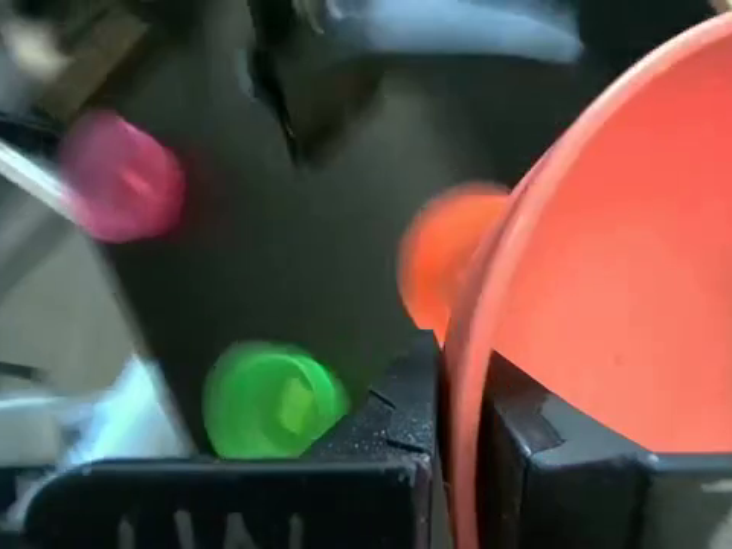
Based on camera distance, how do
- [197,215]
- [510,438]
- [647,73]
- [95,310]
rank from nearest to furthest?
[510,438] → [647,73] → [197,215] → [95,310]

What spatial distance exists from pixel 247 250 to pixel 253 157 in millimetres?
93

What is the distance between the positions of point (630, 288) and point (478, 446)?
8.3 cm

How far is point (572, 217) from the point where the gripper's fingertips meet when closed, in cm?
4.7

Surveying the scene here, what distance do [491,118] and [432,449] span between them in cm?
37.9

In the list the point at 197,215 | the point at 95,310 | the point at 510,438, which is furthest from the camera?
the point at 95,310

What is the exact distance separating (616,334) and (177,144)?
530mm

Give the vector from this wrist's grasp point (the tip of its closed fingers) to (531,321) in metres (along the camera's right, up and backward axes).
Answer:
(0.021, 0.007, -0.013)

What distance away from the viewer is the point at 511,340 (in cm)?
11.8

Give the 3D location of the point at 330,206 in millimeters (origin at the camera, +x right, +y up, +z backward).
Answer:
(-32, 63, -467)

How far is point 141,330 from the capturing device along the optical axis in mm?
582

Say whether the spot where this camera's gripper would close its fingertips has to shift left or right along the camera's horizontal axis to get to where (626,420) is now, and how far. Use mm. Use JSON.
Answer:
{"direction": "right", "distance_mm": 52}

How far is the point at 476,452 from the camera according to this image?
76 millimetres

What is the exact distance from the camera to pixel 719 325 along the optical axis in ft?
0.452

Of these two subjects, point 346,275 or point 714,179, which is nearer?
point 714,179

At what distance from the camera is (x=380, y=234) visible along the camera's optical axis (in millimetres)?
443

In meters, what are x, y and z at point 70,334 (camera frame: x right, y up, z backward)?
(-0.847, -0.174, -1.500)

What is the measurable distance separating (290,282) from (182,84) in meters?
0.257

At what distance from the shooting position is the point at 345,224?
0.459 meters

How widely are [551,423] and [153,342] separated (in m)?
0.574

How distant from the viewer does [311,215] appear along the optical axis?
0.476m

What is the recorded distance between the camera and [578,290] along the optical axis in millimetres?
126

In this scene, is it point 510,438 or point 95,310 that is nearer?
point 510,438

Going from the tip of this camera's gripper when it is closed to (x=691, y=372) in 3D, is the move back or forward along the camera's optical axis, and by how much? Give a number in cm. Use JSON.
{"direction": "forward", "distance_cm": 3.0}

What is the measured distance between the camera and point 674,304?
135mm

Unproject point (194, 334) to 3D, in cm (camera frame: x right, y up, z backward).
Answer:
(-18.1, -6.4, -54.4)

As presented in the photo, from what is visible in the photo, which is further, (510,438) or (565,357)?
(565,357)
